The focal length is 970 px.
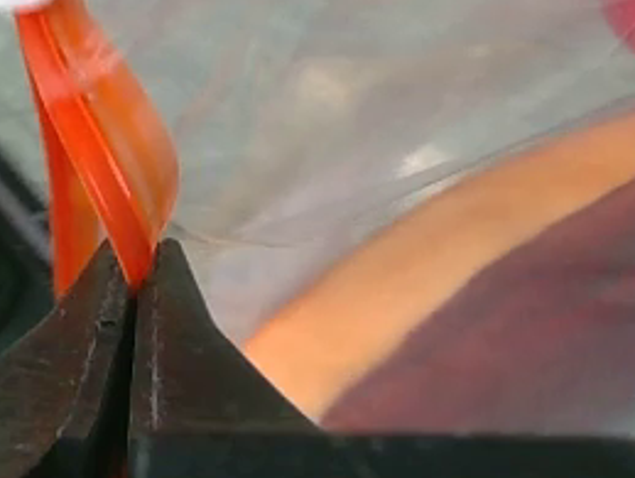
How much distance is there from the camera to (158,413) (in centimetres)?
8.1

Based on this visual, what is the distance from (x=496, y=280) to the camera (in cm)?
31.5

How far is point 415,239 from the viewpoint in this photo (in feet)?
1.074

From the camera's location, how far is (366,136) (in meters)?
0.375

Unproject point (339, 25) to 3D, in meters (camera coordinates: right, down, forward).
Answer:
(0.009, -0.088, 0.394)

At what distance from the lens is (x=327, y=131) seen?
381mm

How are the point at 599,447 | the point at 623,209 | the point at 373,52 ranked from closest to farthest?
the point at 599,447
the point at 623,209
the point at 373,52

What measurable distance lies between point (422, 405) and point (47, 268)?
0.275 metres

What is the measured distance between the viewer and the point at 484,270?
1.031ft

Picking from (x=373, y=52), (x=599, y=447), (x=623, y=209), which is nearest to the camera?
(x=599, y=447)

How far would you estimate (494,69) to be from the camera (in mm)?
360

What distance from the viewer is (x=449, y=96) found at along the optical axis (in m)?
0.367

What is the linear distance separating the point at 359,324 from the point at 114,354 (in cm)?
22.9

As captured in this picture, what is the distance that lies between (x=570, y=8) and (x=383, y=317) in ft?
0.430

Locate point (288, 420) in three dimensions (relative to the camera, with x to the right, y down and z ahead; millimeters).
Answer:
(-3, 15, 82)

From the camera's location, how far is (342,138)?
377 mm

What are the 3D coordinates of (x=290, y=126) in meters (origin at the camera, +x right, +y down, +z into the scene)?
(-0.011, -0.045, 0.387)

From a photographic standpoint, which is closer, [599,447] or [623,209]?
[599,447]

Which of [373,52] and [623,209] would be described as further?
[373,52]

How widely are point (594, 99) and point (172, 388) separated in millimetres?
279

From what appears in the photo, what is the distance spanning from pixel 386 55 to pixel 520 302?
0.118 m

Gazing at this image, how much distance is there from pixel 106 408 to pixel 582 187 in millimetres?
248
